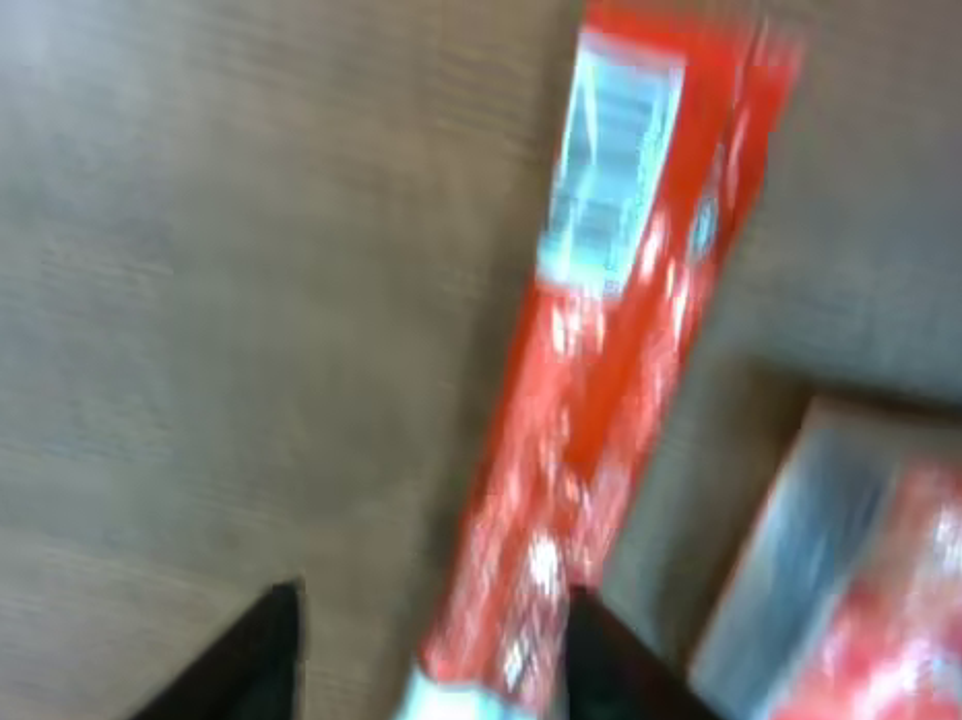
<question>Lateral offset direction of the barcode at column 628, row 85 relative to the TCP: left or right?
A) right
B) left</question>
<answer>A)</answer>
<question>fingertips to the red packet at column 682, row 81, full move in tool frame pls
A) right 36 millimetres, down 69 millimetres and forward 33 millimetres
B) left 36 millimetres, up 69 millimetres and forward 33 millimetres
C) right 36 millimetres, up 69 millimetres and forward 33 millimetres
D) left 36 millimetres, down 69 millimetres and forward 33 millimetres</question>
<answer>C)</answer>
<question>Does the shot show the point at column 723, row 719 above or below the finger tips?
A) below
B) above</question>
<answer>A)</answer>
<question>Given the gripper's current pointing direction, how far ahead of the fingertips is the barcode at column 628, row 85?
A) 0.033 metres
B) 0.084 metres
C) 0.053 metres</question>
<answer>A)</answer>
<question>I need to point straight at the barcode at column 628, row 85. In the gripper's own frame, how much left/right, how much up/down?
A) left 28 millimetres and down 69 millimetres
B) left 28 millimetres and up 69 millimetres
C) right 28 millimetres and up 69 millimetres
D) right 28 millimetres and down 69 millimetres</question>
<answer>C)</answer>
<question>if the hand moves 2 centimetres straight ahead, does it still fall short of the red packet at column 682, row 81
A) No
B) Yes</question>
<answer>B)</answer>
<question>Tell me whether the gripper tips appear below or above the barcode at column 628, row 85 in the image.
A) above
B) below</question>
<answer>B)</answer>
